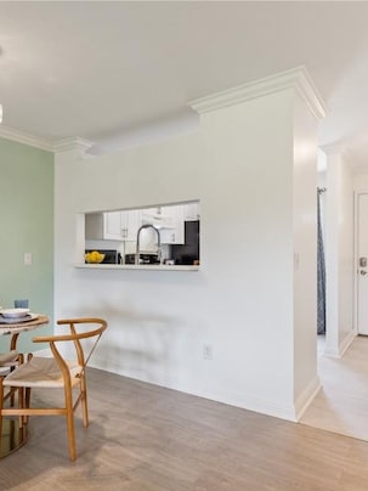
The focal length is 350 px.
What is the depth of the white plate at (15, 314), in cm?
224.4
